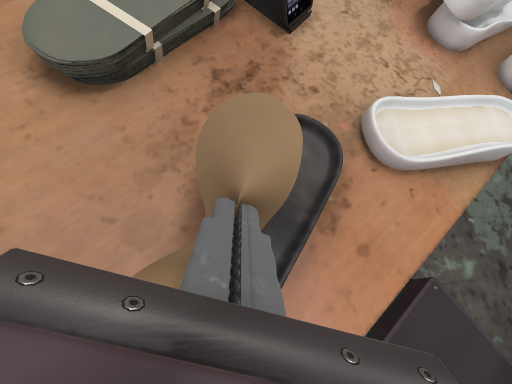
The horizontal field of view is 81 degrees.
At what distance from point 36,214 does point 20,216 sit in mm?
12

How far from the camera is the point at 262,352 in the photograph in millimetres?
62

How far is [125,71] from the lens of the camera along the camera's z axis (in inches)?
12.87

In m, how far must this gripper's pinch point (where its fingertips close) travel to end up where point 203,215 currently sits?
0.124

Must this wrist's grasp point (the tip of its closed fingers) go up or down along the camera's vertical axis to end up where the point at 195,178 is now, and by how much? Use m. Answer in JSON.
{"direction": "up", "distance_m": 0.031}

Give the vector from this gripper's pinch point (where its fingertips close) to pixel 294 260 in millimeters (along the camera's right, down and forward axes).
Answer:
(48, 43, 78)

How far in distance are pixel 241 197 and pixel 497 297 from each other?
1.382m

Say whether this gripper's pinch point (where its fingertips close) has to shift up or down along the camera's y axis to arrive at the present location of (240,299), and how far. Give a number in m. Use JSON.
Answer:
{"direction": "down", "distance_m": 0.017}

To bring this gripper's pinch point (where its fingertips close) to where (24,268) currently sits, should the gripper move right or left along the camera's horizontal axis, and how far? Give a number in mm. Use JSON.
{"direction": "left", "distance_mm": 33}

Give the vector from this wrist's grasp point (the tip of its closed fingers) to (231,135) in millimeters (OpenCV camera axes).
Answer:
(-3, -58, 32)

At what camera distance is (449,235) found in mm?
1180

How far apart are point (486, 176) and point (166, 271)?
450 millimetres

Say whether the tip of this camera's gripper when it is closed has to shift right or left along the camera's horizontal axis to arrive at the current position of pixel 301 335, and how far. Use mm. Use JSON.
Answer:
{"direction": "right", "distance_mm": 25}

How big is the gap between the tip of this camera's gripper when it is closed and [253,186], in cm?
2.4

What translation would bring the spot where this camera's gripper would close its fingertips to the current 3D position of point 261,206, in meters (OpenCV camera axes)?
(0.018, -0.007, 0.013)

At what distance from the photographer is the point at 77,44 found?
289 millimetres

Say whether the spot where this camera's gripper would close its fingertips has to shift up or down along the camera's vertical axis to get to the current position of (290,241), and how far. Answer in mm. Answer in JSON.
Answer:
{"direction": "down", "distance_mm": 30}

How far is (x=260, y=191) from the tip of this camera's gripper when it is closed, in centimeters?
2.5

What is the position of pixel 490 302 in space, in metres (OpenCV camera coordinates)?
(0.876, 0.413, 1.113)

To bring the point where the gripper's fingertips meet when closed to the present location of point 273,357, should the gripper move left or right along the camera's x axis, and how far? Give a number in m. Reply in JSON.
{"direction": "right", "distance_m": 0.018}
